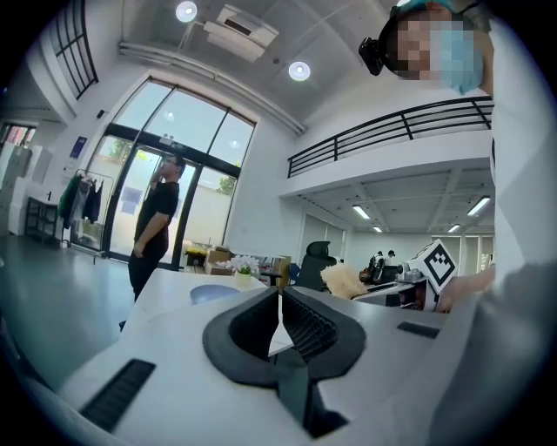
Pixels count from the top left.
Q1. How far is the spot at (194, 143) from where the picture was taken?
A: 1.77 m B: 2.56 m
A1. B

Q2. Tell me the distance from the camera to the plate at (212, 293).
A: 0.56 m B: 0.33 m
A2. A

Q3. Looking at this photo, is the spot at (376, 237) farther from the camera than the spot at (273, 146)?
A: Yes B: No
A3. A

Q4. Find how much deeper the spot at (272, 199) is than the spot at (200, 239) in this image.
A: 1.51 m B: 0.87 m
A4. B

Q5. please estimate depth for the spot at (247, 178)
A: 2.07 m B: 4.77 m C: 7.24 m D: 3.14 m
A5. D

